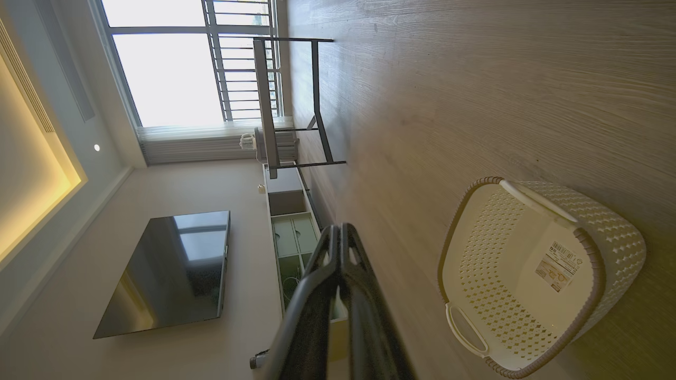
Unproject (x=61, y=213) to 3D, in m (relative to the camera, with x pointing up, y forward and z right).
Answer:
(-0.219, 2.182, -2.407)

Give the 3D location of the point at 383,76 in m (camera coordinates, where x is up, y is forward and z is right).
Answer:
(0.443, 1.033, 0.180)

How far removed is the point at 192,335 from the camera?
1585 mm

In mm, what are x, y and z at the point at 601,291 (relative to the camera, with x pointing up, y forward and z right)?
(-103, 250, 264)

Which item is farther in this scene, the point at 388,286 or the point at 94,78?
the point at 94,78

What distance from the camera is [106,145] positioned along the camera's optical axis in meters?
2.919

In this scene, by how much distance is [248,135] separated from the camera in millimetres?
3098

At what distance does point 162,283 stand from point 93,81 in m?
2.515

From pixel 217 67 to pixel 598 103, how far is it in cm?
372.5

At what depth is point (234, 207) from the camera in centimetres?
264.7

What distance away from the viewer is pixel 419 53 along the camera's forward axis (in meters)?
0.784

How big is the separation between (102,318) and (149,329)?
31.5 centimetres

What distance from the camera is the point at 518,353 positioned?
44.4 centimetres

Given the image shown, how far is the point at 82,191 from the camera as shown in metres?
2.465

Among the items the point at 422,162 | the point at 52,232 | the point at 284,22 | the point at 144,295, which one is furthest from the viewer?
the point at 284,22

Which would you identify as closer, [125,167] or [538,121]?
[538,121]

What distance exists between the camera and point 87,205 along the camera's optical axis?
8.252 ft

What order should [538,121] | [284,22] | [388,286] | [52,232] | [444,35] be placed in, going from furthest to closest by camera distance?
1. [284,22]
2. [52,232]
3. [388,286]
4. [444,35]
5. [538,121]

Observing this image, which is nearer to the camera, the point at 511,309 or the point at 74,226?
the point at 511,309

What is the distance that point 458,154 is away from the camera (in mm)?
666

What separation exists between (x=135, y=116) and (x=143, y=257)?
2195 mm

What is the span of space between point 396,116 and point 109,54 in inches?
137.81

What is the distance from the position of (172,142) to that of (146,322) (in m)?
2.362
